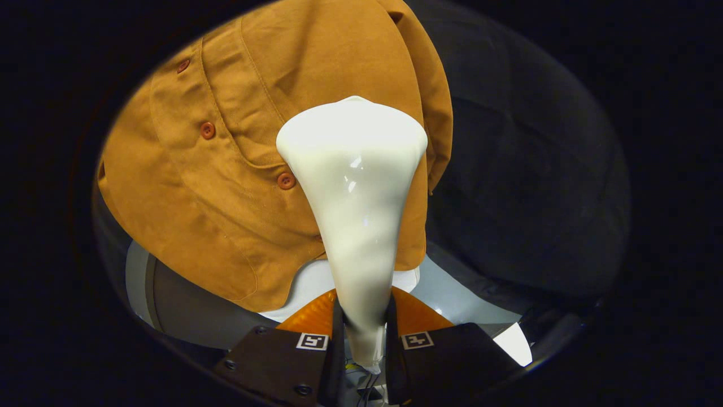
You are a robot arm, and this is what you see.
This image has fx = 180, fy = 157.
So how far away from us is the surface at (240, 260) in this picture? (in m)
It's about 0.166 m away.
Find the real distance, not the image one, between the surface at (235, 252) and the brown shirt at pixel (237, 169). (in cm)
10.8 cm or so.
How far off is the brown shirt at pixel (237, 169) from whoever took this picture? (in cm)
It's roughly 11.6 cm from the lens.
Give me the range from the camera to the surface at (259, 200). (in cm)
Maybe 13.9 cm.
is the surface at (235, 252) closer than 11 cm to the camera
No.
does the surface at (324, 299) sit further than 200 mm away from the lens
No.
